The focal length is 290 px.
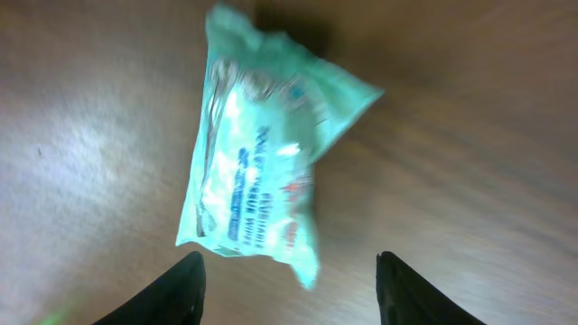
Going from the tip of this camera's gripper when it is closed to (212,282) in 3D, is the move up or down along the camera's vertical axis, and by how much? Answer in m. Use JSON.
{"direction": "down", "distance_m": 0.047}

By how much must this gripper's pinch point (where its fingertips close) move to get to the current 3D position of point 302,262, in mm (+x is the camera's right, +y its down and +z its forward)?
(8, 13, 45)

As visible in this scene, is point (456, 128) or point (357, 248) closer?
point (456, 128)

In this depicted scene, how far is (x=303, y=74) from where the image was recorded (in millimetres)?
117

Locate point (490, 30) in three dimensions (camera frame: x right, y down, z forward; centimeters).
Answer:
(9.0, -5.7, 12.7)

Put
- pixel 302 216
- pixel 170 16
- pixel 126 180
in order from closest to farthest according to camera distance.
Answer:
pixel 302 216 < pixel 170 16 < pixel 126 180

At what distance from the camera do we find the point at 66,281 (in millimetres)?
229

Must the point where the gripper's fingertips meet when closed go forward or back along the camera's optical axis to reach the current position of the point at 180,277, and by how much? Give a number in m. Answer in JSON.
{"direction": "back", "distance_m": 0.019}

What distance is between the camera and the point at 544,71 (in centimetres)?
12.7

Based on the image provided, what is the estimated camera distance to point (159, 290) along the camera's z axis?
0.068 meters

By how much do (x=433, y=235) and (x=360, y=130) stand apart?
0.230 feet

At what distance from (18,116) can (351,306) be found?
0.249 metres

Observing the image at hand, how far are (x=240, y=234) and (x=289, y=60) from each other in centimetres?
7.8

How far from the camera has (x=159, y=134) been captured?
0.174 metres

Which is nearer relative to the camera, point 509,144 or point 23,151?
point 509,144

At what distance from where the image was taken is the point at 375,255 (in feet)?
0.553

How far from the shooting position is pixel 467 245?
0.512 feet

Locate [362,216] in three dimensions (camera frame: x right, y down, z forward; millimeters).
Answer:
(43, 31, 164)

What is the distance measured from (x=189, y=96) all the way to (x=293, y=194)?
86 mm

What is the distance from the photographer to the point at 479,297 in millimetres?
163

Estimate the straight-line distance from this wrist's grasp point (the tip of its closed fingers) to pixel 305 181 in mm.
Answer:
40

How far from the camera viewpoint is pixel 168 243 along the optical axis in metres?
0.197

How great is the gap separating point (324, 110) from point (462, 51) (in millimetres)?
72

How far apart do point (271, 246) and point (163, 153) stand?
0.092 m

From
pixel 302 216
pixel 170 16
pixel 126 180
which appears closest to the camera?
pixel 302 216

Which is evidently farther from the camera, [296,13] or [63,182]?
[63,182]

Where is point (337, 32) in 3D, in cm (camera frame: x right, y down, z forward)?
(2.4, -6.2, 14.0)
